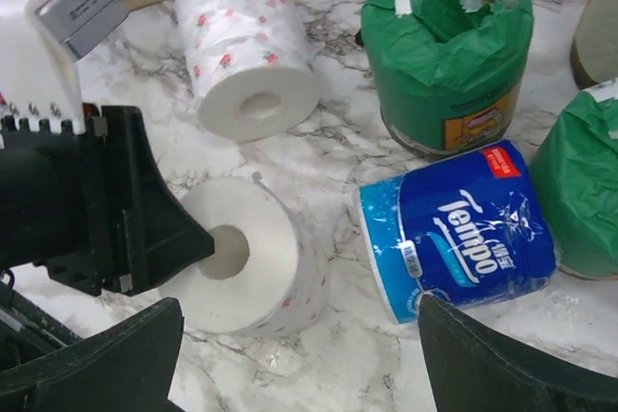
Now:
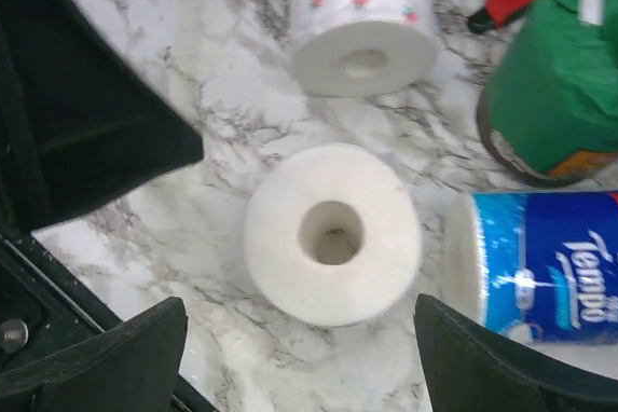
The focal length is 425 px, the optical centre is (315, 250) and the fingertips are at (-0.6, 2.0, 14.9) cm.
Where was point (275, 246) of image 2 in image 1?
[190, 276]
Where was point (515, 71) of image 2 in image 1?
[375, 71]
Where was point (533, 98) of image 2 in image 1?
[388, 89]
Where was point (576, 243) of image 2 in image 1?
[449, 204]
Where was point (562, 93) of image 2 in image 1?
[396, 79]
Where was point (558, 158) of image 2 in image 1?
[439, 132]
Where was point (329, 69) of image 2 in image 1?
[237, 119]
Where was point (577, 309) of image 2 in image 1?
[467, 264]
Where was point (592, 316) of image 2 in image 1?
[485, 268]
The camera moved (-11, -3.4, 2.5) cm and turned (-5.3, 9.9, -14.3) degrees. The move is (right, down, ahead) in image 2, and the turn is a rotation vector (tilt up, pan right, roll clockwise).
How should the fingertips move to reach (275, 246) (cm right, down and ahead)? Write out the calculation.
Match in image 1: (190, 276)
Lens distortion: small
Corrected for the turn = (190, 276) rotated by (5.3, -9.9, 14.3) degrees = (108, 194)
Disparity in x = 108 - 275 = -167 px
Pixels from centre = 108 - 315 = -207 px
Depth = (focal length * move right - pixels from centre * move ahead) / disparity = (425 * (-11) - (-207) * 2.5) / (-167) = (-4675 - (-517.5)) / (-167) = -4157.5 / (-167) = 24.9 cm
Right of the camera = (x - centre x) * depth / focal length = (275 - 315) * 24.9 / 425 = -2.3 cm
Down from the camera = (y - centre y) * depth / focal length = (246 - 250) * 24.9 / 425 = -0.2 cm
From the fingertips = (right, down, depth) - fingertips = (-2.3, -0.2, 24.9) - (-0.6, 2.0, 14.9) = (-1.7, -2.2, 10.0) cm
Would the fingertips close on that exact spot? no
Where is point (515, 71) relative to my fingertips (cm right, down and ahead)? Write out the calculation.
Match in image 1: (375, 71)
Lens distortion: small
Corrected for the turn = (375, 71) rotated by (5.3, -9.9, 14.3) degrees = (351, 39)
Disparity in x = 351 - 515 = -164 px
Pixels from centre = 351 - 315 = 36 px
Depth = (focal length * move right - pixels from centre * move ahead) / disparity = (425 * (-11) - 36 * 2.5) / (-164) = (-4675 - 90) / (-164) = -4765 / (-164) = 29.1 cm
Right of the camera ≈ 13.8 cm
Down from the camera ≈ -12.4 cm
From the fingertips = (right, down, depth) - fingertips = (13.8, -12.4, 29.1) - (-0.6, 2.0, 14.9) = (14.4, -14.4, 14.2) cm
Would the fingertips close on that exact spot? no
